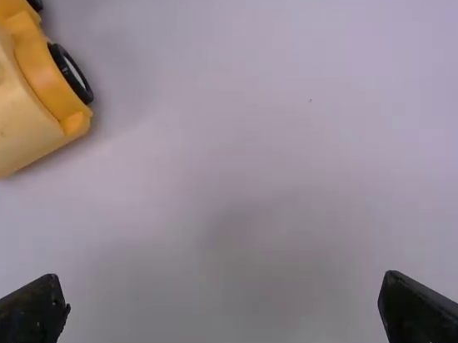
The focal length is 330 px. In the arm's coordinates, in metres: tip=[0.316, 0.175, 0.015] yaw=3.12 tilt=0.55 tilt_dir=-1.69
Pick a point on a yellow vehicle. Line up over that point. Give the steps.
Yellow vehicle: pixel (22, 93)
Going straight down, the gripper lands at: (215, 262)
Offset right in the picture ≈ -0.067 m
Offset up in the picture ≈ 0.064 m
Picture right, in the arm's axes = (cos(yaw), sin(yaw)) = (cos(3.12), sin(3.12)) = (-1.000, 0.022)
Picture up, in the arm's axes = (-sin(yaw), cos(yaw)) = (-0.022, -1.000)
Move = offset right × picture right + offset up × picture up = -0.067 × (-1.000, 0.022) + 0.064 × (-0.022, -1.000) = (0.066, -0.065) m
Target = tip + move = (0.316, 0.175) + (0.066, -0.065) = (0.382, 0.110) m
Length of the move = √(0.066² + (-0.065)²) = 0.093 m
Lined up already (within 0.02 m)? 0.093 ≥ 0.02, so no
